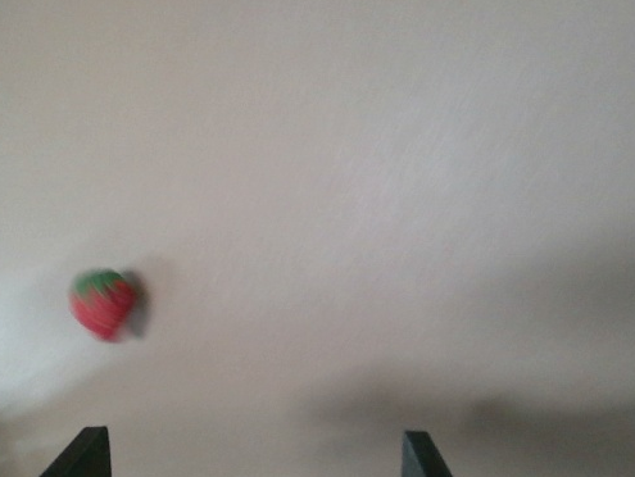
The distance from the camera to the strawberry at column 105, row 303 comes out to 27.4cm.
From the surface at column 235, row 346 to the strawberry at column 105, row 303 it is 8.1cm.
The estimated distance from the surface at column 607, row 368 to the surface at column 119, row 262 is 25.3cm.
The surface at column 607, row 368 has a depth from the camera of 18.3cm.
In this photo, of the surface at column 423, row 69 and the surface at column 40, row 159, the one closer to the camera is the surface at column 423, row 69.
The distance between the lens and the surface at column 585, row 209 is 18.4cm.
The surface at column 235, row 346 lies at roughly 25.8cm from the camera.
